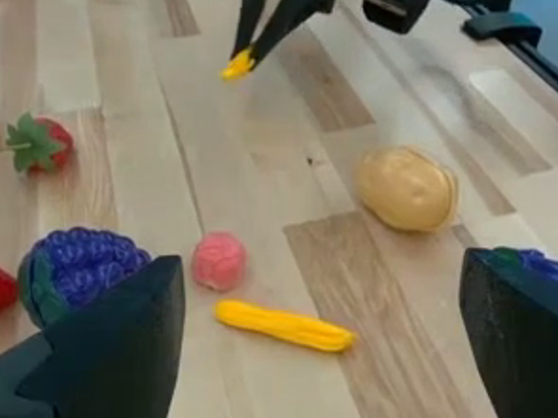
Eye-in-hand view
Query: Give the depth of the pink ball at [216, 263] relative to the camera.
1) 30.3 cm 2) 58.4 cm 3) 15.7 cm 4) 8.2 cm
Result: 1
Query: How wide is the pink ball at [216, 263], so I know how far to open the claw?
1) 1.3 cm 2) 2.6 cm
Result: 2
